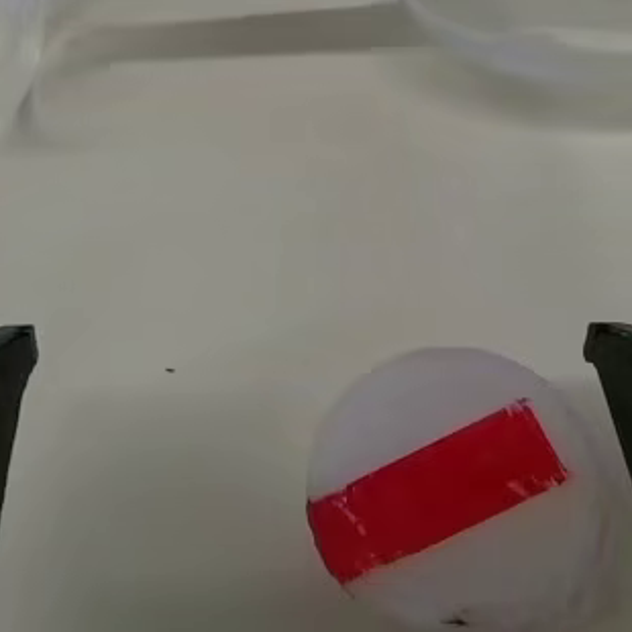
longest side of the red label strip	32 millimeters
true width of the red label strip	11 millimeters
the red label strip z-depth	100 millimeters
